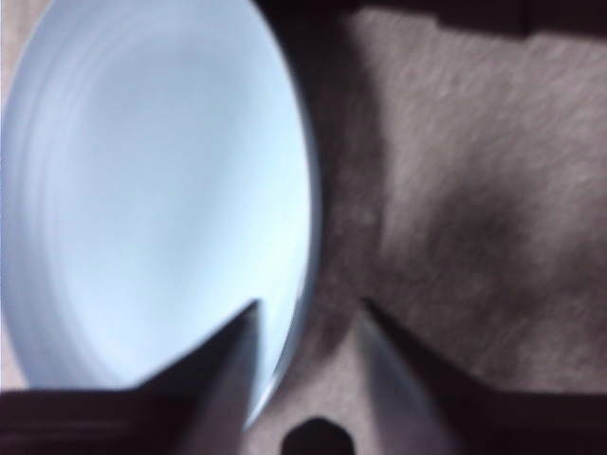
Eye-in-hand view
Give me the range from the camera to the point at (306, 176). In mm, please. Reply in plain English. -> It's 134 mm away.
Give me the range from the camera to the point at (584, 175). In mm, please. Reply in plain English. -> It's 107 mm away.
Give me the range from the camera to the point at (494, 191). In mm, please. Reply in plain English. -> It's 118 mm away.
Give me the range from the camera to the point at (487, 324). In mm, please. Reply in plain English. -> It's 120 mm away.
